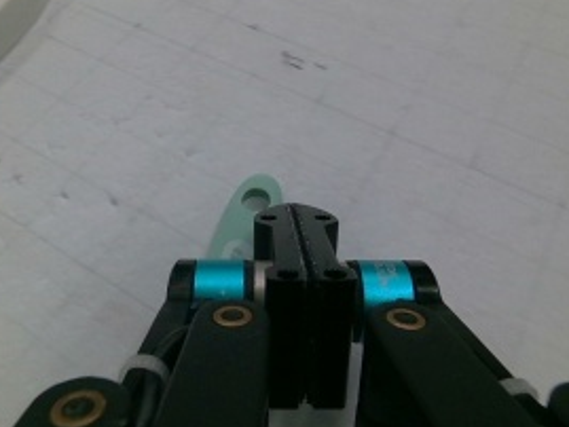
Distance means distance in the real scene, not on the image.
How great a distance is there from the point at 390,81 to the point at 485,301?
0.07 meters

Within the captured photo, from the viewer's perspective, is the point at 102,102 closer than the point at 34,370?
No

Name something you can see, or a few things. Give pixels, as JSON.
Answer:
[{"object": "mint-green tag", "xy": [252, 208]}]

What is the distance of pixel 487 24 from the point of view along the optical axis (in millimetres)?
167

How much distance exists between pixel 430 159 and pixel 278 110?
1.82 inches

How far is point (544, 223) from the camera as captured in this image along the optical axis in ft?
0.41

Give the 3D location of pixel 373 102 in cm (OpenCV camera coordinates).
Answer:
(2.7, -3.4, 14.4)

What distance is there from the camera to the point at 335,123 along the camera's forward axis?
0.14 m

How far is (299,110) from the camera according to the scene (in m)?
0.14

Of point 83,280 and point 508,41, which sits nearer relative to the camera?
point 83,280

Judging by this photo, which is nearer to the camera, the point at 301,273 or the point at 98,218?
the point at 301,273

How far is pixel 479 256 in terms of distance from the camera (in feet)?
0.39

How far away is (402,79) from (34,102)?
4.58 inches

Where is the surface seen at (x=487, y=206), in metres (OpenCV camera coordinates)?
(0.054, -0.002, 0.127)

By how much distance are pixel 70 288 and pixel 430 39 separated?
13.9 centimetres

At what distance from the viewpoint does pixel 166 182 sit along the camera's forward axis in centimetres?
12.4

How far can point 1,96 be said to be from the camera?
0.451 ft

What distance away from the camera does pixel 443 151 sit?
0.14 meters
